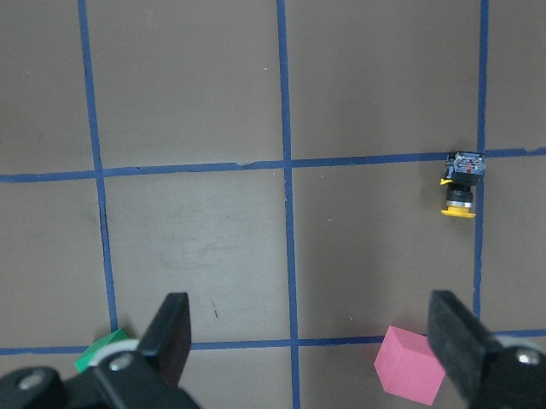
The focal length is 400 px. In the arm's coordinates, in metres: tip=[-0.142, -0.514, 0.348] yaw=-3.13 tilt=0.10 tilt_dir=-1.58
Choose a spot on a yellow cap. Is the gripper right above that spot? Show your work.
Yellow cap: at (454, 210)
Spot straight below the gripper: (294, 204)
Offset right in the picture ≈ 0.188 m
Offset up in the picture ≈ -0.006 m
Picture right, in the arm's axes = (cos(yaw), sin(yaw)) = (cos(-3.13), sin(-3.13)) = (-1.000, -0.012)
Picture up, in the arm's axes = (-sin(yaw), cos(yaw)) = (0.012, -1.000)
Move = offset right · picture right + offset up · picture up = 0.188 · (-1.000, -0.012) + (-0.006) · (0.012, -1.000) = (-0.188, 0.004) m
Target = tip + move = (-0.142, -0.514) + (-0.188, 0.004) = (-0.330, -0.510) m
Length of the move = √((-0.188)² + 0.004²) = 0.188 m
Lined up (within 0.02 m)? 0.188 ≥ 0.02, so no
